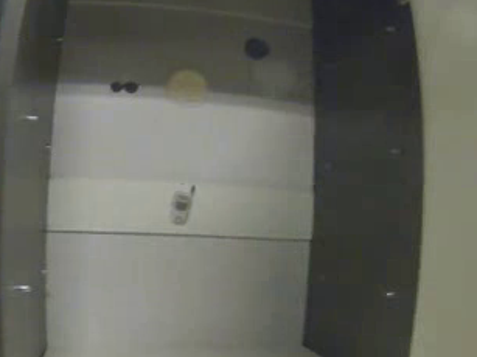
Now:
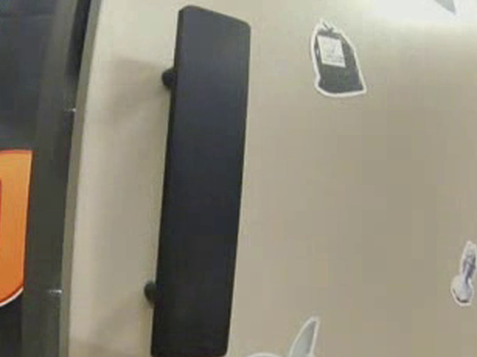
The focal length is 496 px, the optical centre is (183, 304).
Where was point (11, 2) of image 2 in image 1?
out of view
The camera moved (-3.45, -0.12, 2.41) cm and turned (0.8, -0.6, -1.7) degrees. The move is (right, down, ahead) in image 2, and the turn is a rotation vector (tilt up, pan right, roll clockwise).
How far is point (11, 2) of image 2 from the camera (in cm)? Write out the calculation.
In image 1: out of view, so can't triangulate
Depth by eye ≈ 68.3 cm
